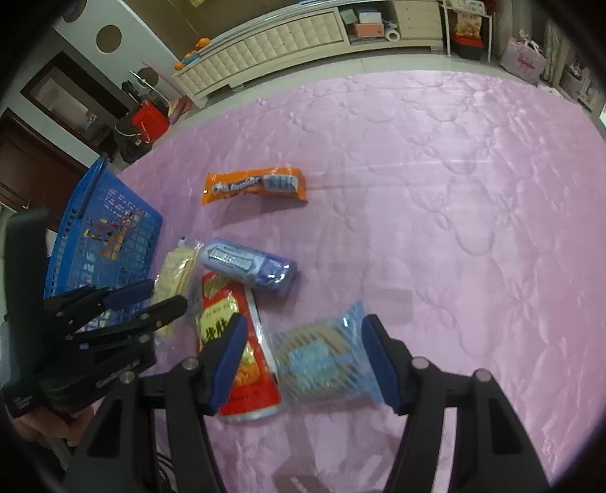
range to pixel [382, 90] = 0.204m.
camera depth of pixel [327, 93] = 0.231m.
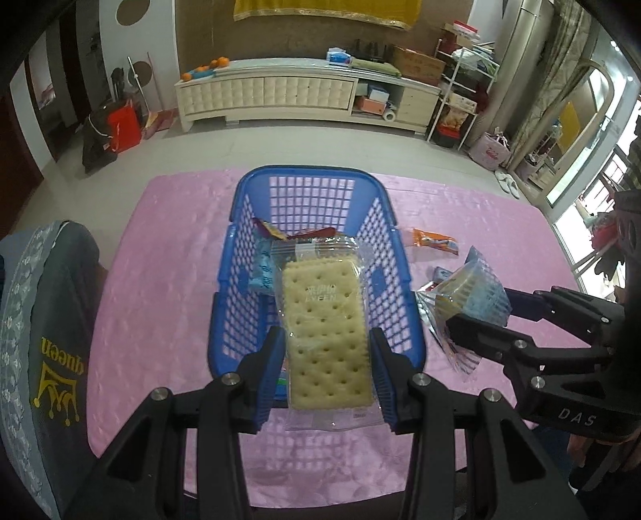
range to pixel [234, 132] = 1.219m.
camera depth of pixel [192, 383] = 0.244m.
